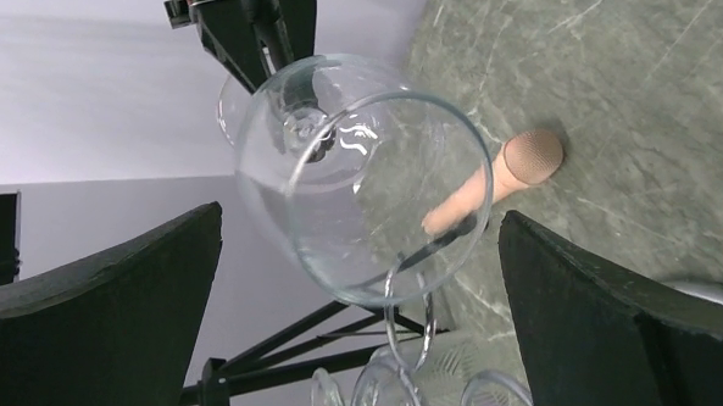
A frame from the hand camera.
how much further forward from the gripper tips to the pink microphone seen at (528, 160)
=> 17.8 centimetres
is the gripper right of the pink microphone seen at (528, 160)
Reply YES or NO.
=> NO
